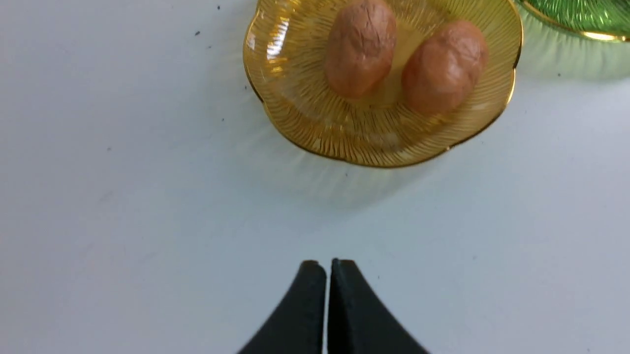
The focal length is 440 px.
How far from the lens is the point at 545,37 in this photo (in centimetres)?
44.3

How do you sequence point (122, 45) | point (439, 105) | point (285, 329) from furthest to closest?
point (122, 45) > point (439, 105) > point (285, 329)

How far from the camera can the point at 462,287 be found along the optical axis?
0.39 m

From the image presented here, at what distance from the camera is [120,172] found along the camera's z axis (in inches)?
16.72

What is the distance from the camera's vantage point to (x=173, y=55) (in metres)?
0.45

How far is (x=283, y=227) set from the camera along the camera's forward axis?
0.41 meters

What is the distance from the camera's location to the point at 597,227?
401mm

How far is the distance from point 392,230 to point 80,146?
30.8 centimetres

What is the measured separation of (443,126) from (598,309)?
0.680 ft

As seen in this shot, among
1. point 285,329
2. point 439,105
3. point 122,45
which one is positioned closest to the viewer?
point 285,329

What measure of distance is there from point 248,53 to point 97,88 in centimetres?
16.4

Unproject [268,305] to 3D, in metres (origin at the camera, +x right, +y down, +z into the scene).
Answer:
(-0.043, 0.108, 0.390)

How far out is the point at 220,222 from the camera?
41.0 centimetres

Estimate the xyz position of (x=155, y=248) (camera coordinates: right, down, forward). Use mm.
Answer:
(-148, 60, 407)

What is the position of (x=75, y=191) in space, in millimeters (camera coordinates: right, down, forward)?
(-228, 8, 422)

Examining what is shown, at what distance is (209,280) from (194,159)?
0.12 m

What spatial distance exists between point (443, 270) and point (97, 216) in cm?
32.1

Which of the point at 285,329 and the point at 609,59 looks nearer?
the point at 285,329

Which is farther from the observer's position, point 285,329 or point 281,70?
point 281,70

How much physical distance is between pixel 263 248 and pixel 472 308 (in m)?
0.19

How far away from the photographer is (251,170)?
0.42 meters

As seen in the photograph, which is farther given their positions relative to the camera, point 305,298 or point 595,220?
point 595,220

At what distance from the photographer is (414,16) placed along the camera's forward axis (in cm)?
44.0
